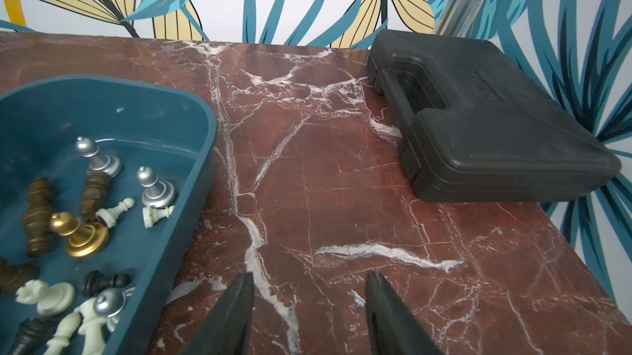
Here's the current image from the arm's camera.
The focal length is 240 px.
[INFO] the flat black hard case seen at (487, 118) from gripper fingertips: 23.9 cm
